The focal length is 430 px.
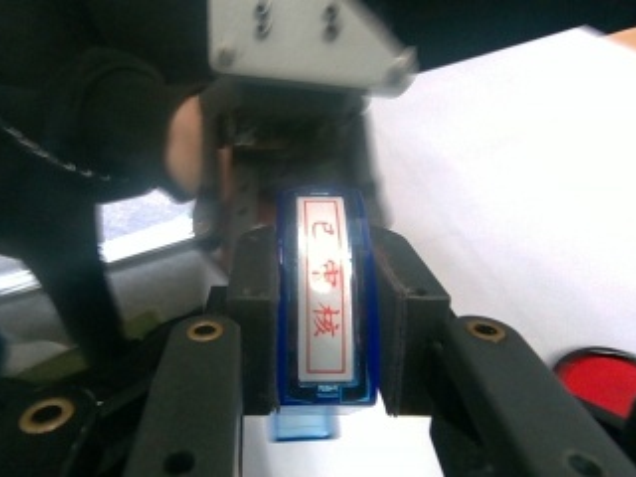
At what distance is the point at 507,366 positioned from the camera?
0.063 meters

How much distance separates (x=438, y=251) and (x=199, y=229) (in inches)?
8.41

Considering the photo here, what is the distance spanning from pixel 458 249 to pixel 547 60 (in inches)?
12.05

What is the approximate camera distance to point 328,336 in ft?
0.244

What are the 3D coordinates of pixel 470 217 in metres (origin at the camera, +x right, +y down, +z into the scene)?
(0.119, -0.016, 0.353)

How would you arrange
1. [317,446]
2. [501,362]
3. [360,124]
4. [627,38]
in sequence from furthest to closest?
[627,38] > [317,446] > [360,124] > [501,362]

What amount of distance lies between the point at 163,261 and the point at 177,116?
1.177 meters

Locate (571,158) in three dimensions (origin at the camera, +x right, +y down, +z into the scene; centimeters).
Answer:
(21.5, -6.9, 38.7)

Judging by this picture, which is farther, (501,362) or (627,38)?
(627,38)

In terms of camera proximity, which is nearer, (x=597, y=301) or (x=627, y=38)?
(x=597, y=301)

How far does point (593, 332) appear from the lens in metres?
0.275

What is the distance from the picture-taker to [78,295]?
44.7 centimetres

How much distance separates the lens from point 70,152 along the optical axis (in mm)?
269

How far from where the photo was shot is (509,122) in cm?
43.1

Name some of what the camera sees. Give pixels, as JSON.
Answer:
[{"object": "blue stamp", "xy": [326, 299]}]

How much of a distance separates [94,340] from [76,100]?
0.333 meters

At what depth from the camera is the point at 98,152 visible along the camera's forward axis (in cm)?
26.2

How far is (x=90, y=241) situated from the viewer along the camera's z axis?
1.389ft
